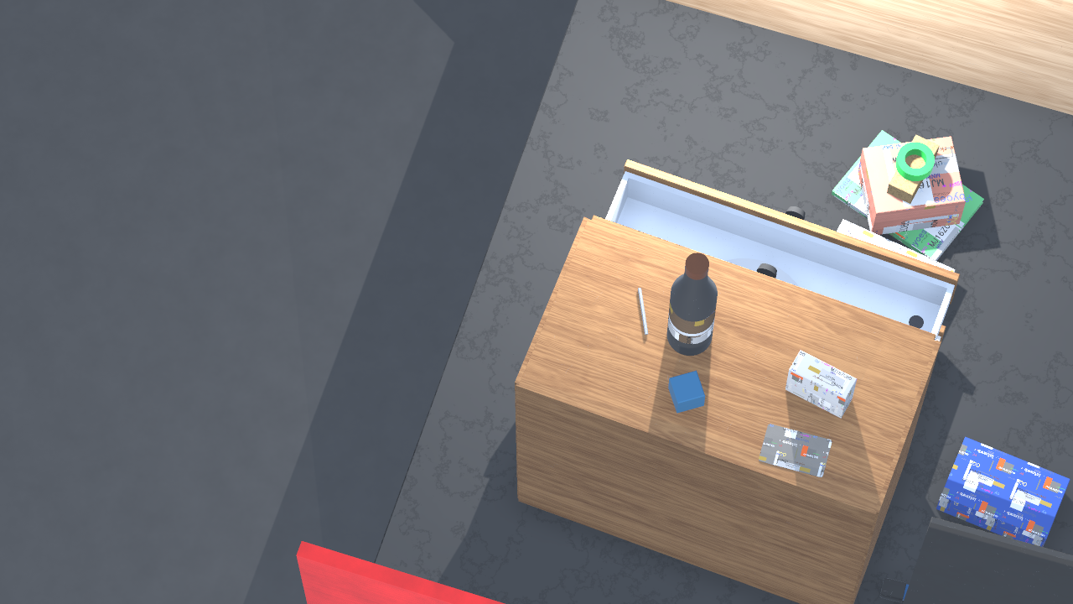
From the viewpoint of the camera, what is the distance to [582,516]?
4522 mm

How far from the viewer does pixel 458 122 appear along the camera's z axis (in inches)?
219.18

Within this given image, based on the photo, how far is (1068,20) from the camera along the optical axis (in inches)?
179.80

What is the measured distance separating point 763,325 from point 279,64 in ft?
5.494

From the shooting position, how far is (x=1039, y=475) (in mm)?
4520

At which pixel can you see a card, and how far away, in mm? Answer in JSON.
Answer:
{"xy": [795, 450], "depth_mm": 4117}

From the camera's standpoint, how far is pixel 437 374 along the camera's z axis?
5.378 meters

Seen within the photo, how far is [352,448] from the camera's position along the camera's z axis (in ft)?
17.472

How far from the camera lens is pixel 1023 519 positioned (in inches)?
176.92

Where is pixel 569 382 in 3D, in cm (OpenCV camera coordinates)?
(4.3, 10.6, 415.7)

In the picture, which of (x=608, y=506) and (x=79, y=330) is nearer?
(x=608, y=506)

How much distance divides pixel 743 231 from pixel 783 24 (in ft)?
1.798

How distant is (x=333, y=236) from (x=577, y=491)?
118.7 cm

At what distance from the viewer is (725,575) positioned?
4516mm

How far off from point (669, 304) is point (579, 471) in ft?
0.997

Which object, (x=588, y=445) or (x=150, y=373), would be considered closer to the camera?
(x=588, y=445)

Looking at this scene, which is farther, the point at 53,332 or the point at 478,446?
the point at 53,332

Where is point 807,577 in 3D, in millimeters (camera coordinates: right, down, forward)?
(376, 382, 4395)
